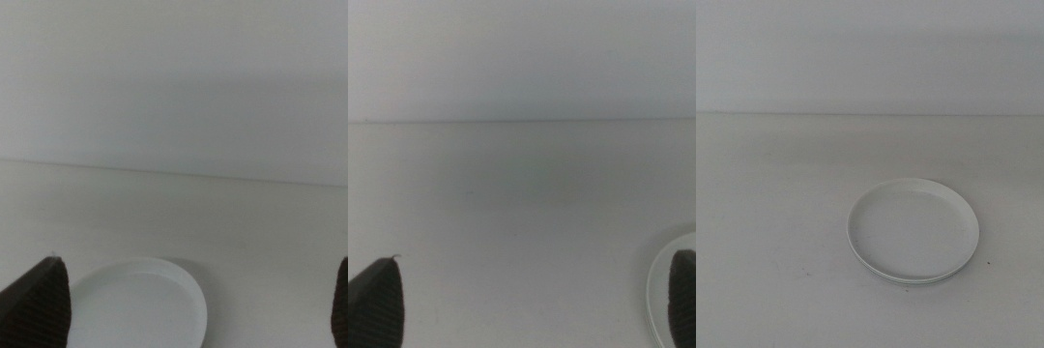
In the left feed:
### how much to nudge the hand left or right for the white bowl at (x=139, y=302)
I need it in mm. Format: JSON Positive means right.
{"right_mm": -54}

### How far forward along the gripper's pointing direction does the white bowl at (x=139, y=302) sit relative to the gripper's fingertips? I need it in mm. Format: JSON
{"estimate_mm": 332}

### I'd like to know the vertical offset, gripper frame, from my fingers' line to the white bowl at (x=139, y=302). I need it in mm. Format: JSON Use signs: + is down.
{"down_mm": 251}

